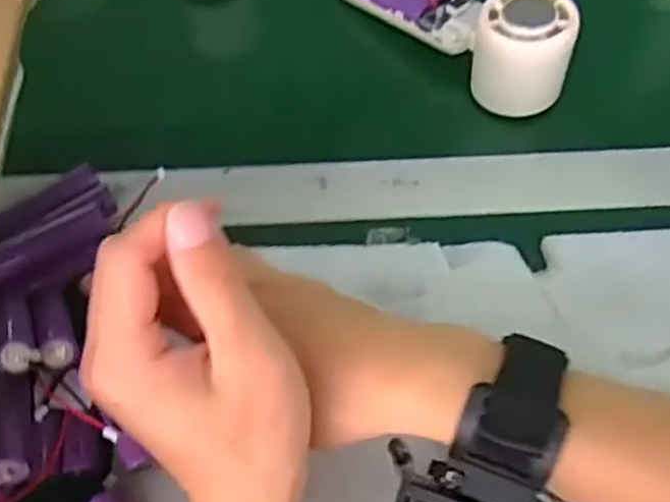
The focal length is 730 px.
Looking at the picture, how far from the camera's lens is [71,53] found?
566 millimetres

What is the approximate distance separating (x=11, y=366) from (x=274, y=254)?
5.73 inches

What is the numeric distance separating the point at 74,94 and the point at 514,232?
0.355 m

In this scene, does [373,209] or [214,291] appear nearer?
[214,291]

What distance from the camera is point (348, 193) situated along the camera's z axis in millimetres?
436

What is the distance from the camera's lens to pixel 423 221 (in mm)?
429

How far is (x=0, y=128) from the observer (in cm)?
25.8

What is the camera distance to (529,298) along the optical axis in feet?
1.272

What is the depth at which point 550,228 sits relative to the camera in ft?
1.375

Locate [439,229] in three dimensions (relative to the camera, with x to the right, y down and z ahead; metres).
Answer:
(0.058, -0.011, 0.423)

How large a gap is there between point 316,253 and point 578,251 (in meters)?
0.141

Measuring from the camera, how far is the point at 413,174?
1.459 ft

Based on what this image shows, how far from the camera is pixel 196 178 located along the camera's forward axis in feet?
1.431

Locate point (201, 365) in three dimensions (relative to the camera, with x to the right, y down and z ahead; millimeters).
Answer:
(-45, 38, 238)

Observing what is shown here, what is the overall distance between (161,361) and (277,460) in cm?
5.2

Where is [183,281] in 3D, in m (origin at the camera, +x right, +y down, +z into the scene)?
(-0.050, 0.010, 0.237)

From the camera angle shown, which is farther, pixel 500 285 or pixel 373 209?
pixel 373 209

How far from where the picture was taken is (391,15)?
1.633 feet

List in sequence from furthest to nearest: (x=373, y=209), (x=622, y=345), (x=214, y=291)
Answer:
(x=373, y=209) → (x=622, y=345) → (x=214, y=291)

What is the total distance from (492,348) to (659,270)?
0.530ft

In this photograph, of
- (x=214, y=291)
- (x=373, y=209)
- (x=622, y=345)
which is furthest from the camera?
(x=373, y=209)

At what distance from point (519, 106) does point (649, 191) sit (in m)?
0.091

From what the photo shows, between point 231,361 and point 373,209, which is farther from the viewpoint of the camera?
point 373,209
